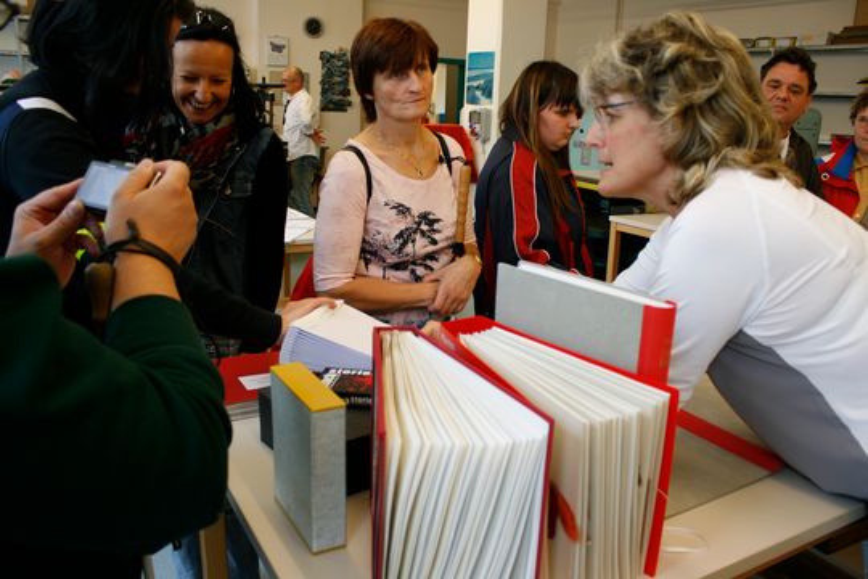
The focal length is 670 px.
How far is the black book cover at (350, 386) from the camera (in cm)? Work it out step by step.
Endpoints: (321, 380), (373, 380)
Physical span: about 8.3 cm
Span in the image = 373 - 321 = 52 px
Depth = focal length * physical span / span in the image = 670 * 8.3 / 52 = 106.9 cm
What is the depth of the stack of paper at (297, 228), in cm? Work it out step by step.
Endpoints: (289, 207), (289, 243)
Physical span: about 17.4 cm
Span in the image = 243 - 207 = 36 px
Depth = focal length * physical span / span in the image = 670 * 17.4 / 36 = 323.8 cm
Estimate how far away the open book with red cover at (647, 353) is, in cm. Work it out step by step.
Endpoints: (494, 294), (782, 465)
Physical span: about 43.8 cm
Span in the image = sqrt((782 - 494)^2 + (465 - 294)^2) = 335 px
Depth = focal length * physical span / span in the image = 670 * 43.8 / 335 = 87.6 cm
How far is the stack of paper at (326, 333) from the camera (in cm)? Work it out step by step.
Endpoints: (290, 325), (386, 325)
Physical span: about 17.4 cm
Span in the image = 386 - 290 = 96 px
Depth = focal length * physical span / span in the image = 670 * 17.4 / 96 = 121.4 cm
